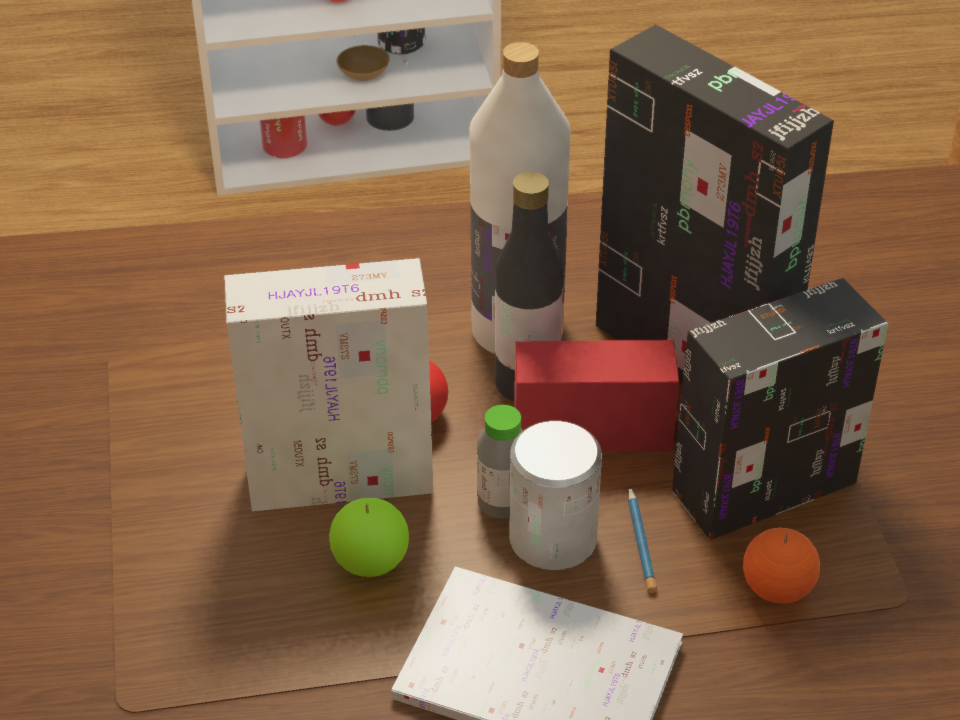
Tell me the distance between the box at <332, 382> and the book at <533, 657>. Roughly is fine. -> 0.3 metres
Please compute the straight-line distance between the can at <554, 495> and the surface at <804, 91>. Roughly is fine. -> 2.2 metres
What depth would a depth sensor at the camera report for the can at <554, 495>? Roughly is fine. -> 1.4 metres
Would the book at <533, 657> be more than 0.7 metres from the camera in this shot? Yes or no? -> yes
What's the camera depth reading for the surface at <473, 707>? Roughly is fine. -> 1.4 metres
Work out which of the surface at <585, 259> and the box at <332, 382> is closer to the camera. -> the box at <332, 382>
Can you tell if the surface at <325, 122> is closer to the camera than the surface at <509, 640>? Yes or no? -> no
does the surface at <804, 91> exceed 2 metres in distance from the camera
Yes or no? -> yes
